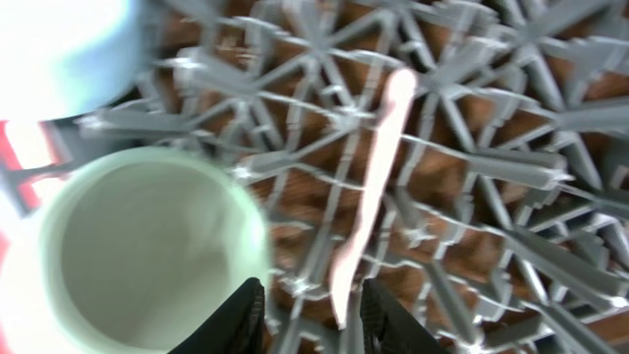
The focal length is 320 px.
- depth to the white fork at pixel (378, 177) (cm): 20.5
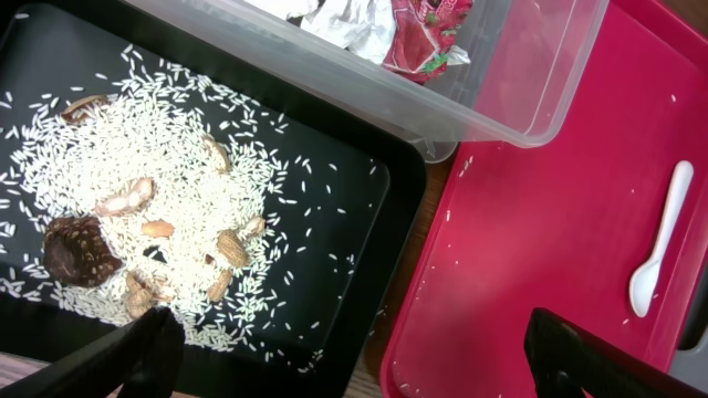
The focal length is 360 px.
- depth to the spot at (214, 269) (cm): 23.4
